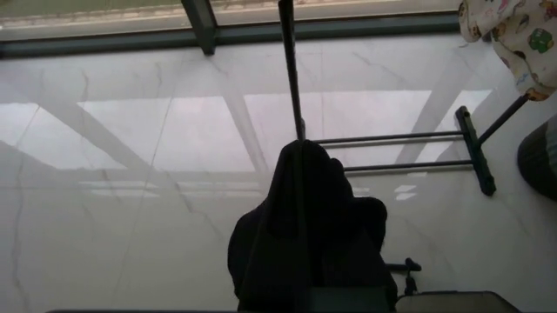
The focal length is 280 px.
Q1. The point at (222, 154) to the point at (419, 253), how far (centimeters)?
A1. ~88.5cm

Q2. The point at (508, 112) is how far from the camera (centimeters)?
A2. ~92.5cm

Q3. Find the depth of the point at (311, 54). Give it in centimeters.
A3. ~151.2cm

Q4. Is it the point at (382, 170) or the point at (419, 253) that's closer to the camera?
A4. The point at (419, 253)

